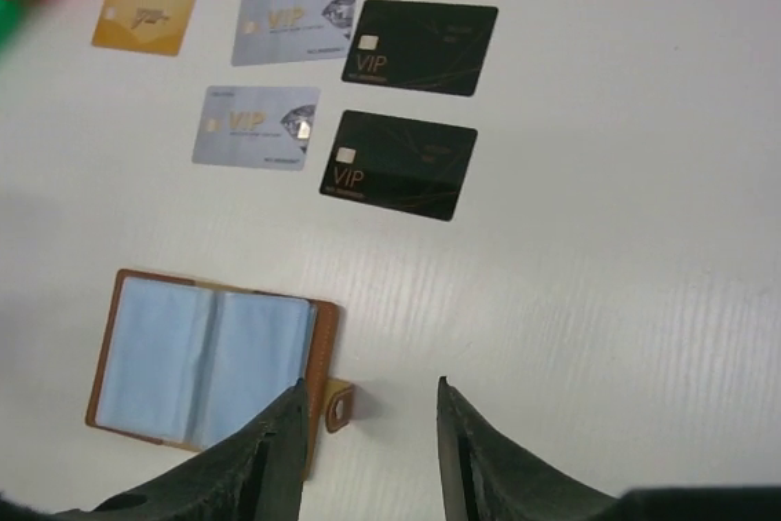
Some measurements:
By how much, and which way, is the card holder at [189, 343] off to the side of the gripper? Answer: Left: 116 mm
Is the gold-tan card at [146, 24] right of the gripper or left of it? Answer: Left
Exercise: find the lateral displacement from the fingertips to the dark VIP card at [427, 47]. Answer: Right: 28 mm
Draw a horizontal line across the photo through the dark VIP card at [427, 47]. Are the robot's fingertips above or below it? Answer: Below
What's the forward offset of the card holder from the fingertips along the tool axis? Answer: 123 mm
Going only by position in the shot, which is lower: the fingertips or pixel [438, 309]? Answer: The fingertips
